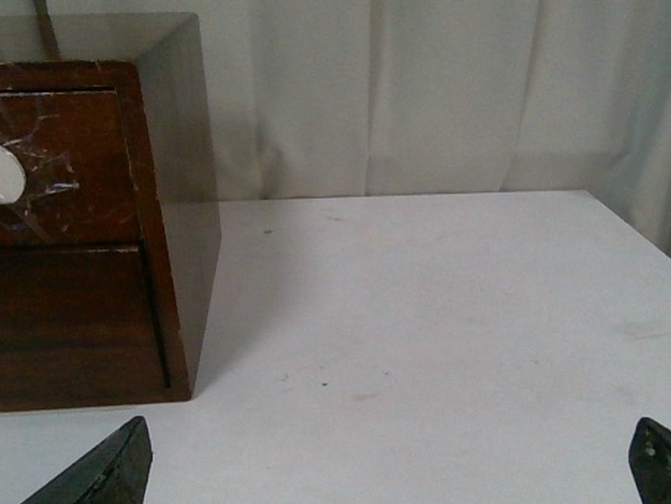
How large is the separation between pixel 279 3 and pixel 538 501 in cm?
49.4

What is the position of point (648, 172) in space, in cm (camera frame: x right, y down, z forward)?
(35.5, -8.9, 67.1)

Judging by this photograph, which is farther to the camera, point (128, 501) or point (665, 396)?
point (665, 396)

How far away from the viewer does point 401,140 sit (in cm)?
66.6

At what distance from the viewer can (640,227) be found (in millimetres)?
698

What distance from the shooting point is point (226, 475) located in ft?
1.08

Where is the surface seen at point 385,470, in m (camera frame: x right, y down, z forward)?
(0.029, 0.128, 0.333)

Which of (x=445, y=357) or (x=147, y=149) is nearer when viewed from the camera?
(x=147, y=149)

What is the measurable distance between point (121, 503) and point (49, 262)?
268mm

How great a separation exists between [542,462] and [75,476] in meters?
0.32

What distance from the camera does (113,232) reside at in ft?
1.05

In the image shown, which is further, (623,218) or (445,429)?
(623,218)

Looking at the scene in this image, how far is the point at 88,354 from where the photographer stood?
1.150ft

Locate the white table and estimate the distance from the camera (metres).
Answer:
(448, 353), 0.437 metres

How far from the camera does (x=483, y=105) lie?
648 millimetres

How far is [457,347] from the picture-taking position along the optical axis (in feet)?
1.45

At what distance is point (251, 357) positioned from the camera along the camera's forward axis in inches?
16.87

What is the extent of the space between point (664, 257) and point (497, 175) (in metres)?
0.21
